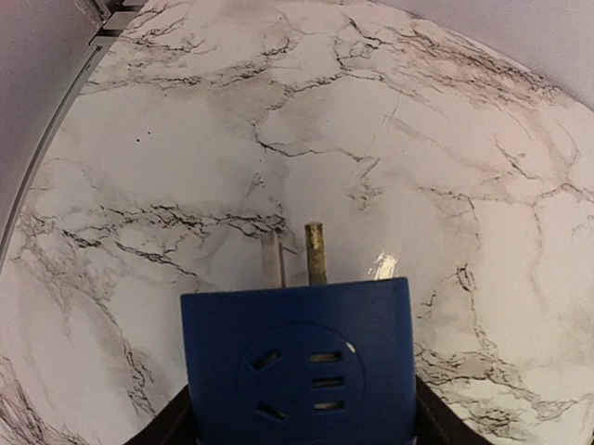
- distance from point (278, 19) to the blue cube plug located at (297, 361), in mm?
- around 182 millimeters
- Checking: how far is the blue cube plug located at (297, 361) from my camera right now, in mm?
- around 70 millimeters
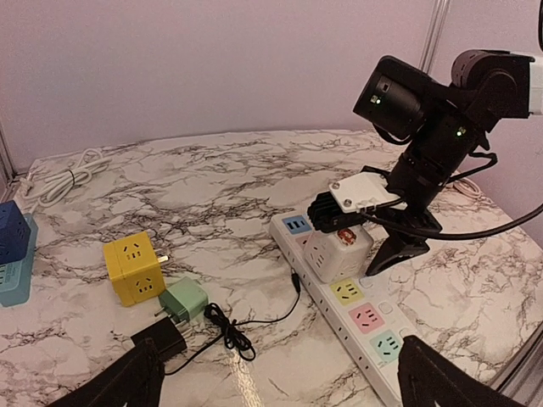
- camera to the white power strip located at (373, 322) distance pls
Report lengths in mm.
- around 294 millimeters
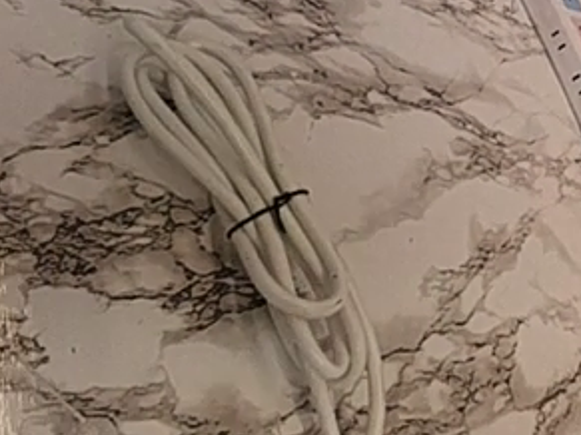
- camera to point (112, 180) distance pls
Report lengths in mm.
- around 283 millimeters
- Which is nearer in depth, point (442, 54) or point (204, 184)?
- point (204, 184)
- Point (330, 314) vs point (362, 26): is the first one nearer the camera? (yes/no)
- yes
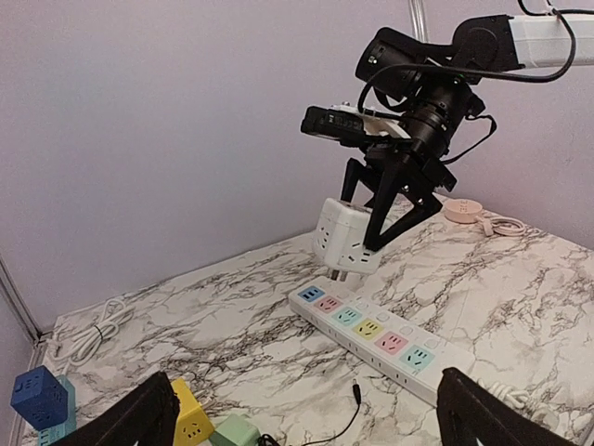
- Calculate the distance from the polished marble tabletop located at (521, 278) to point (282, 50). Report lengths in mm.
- around 692 millimeters
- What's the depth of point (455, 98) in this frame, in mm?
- around 278 millimeters
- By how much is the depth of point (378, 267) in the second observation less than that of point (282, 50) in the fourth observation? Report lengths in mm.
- 332 millimeters
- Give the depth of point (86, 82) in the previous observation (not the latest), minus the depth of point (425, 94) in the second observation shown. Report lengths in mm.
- 71 millimeters
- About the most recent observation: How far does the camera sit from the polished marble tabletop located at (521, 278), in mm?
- around 473 millimeters
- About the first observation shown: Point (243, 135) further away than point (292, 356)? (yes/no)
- yes
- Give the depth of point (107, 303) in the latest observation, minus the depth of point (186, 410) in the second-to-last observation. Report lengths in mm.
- 336 millimeters
